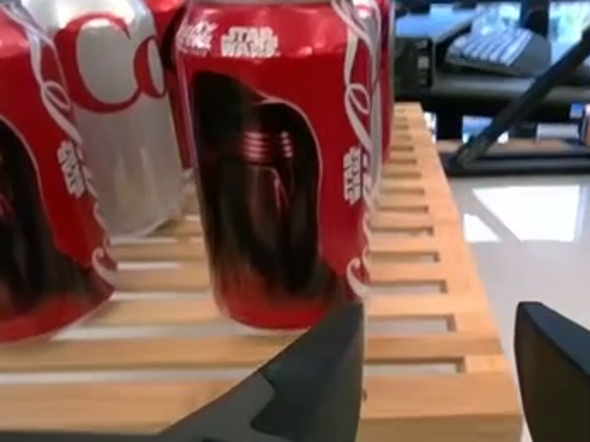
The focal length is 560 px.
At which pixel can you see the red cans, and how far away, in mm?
(275, 153), 178 mm

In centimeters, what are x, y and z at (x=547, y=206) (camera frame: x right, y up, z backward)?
(32.5, 1.9, -67.7)

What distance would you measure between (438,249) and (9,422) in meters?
0.188

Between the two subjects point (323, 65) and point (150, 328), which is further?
point (150, 328)

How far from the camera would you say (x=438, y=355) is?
0.655 feet

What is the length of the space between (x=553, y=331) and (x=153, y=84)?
0.243 meters

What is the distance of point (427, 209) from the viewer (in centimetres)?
31.5

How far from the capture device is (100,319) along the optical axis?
242 millimetres

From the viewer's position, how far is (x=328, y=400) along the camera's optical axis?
75 mm

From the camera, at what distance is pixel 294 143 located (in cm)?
17.7

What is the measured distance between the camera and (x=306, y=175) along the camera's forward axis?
18.3cm

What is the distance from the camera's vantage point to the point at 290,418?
0.063m

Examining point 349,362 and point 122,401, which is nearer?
point 349,362

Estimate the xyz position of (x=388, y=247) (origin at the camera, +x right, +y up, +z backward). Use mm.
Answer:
(47, -13, -276)

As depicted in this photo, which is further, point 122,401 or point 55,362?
point 55,362

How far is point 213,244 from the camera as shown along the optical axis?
0.681 feet

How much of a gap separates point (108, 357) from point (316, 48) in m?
0.139

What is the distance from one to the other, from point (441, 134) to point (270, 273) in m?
0.965
